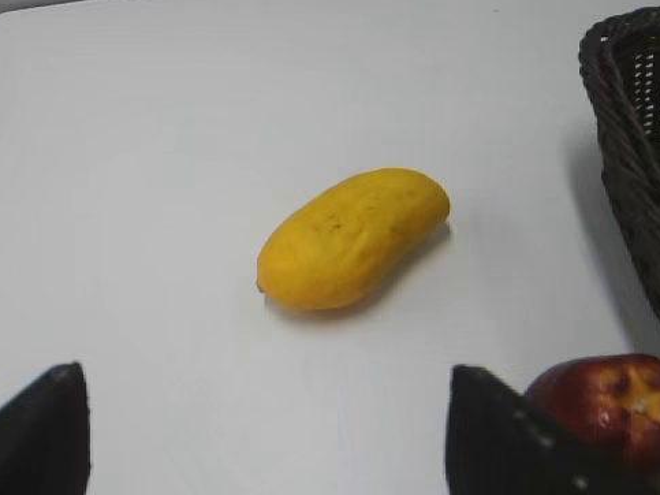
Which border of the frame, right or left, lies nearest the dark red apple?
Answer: Right.
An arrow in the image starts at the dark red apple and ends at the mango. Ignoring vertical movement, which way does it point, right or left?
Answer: Left.
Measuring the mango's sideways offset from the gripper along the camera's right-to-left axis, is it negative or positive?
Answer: Negative.
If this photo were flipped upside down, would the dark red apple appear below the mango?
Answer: No.
